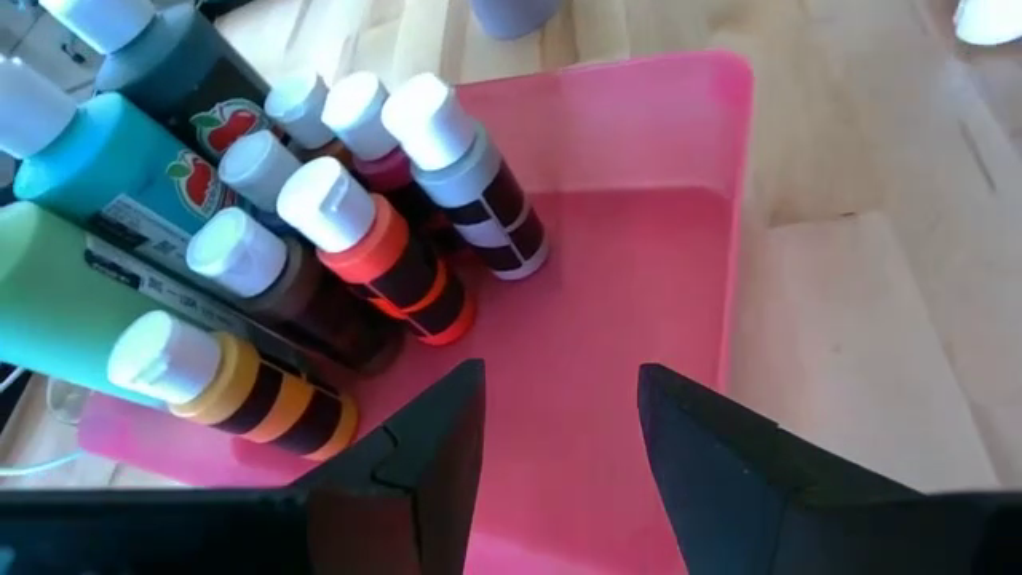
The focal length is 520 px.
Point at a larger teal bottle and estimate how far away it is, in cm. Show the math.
Pixel: (107, 173)
Endpoints: (72, 221), (130, 102)
Size in the image = √((130 - 72)² + (221 - 102)²) = 132 px
Physical size ≈ 4.7 cm
Depth = focal length × physical size / size in the image = 520 × 4.7 / 132 = 18.5 cm
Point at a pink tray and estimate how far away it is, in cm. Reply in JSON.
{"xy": [623, 134], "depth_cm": 22.6}
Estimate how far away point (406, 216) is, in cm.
23.1
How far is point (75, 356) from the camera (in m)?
0.173
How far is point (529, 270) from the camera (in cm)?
24.2
